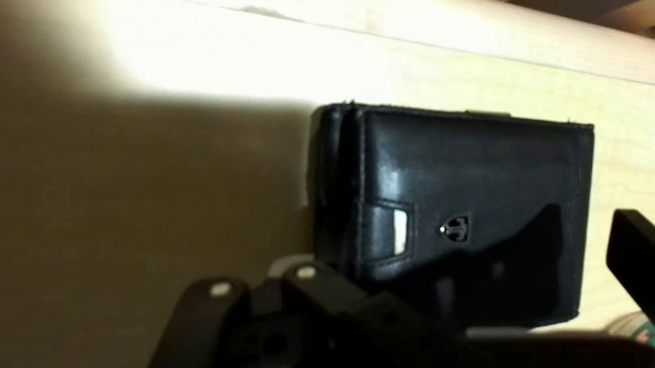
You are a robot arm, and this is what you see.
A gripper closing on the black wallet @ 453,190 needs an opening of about 0.07 metres.
